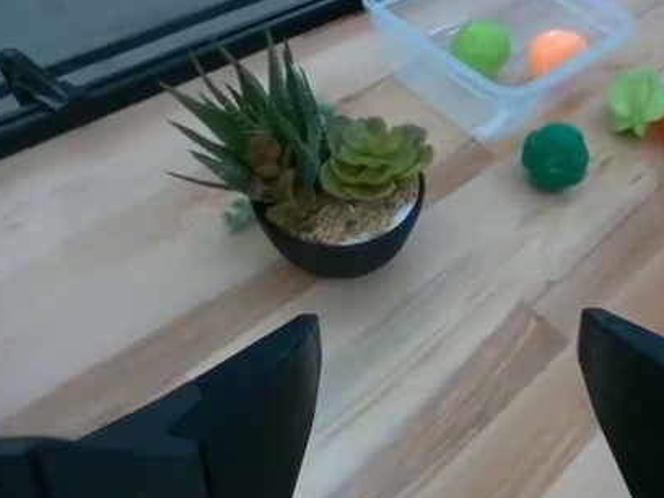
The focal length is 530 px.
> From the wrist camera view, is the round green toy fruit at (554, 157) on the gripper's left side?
no
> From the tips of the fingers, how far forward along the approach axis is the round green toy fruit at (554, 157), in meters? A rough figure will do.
0.27 meters
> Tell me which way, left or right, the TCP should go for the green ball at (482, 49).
right
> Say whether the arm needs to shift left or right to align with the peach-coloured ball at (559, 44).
right
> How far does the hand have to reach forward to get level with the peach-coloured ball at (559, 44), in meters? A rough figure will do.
0.36 meters
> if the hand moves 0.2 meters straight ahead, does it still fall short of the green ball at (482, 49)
yes
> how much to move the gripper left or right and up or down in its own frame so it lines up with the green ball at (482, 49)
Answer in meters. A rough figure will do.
right 0.06 meters and up 0.06 meters
